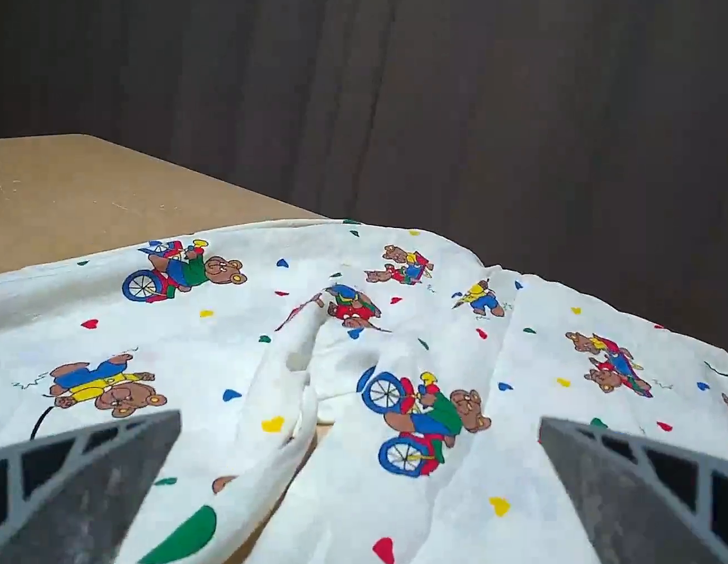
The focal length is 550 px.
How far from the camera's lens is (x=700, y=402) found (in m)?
0.312

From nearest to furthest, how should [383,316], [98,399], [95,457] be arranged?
[95,457]
[98,399]
[383,316]

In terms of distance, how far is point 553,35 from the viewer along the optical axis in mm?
954

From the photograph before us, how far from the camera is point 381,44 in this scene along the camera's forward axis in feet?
3.634

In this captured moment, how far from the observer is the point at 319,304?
0.980 ft

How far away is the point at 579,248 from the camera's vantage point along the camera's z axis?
103.8 centimetres

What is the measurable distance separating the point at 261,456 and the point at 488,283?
25.4cm

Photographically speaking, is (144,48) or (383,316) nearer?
(383,316)

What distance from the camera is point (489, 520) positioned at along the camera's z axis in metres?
0.203

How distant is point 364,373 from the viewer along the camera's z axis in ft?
0.867

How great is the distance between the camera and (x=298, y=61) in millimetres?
1209

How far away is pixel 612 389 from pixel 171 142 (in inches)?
55.04

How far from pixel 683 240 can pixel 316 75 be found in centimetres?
82.9

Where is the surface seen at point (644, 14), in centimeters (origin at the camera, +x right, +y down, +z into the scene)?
(48.9, -46.3, 87.6)

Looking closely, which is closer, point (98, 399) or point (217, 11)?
point (98, 399)

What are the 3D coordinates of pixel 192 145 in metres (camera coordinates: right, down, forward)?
(-0.458, -0.364, 1.419)

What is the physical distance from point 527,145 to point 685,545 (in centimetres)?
104.6

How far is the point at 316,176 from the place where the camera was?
1.262m

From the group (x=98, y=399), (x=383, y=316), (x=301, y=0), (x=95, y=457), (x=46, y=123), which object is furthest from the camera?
(x=46, y=123)

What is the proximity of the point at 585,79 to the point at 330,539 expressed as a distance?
0.988 m

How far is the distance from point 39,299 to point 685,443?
1.133 feet

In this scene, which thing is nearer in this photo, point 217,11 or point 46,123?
point 217,11

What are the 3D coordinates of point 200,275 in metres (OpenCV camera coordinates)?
(-0.105, -0.004, 0.344)
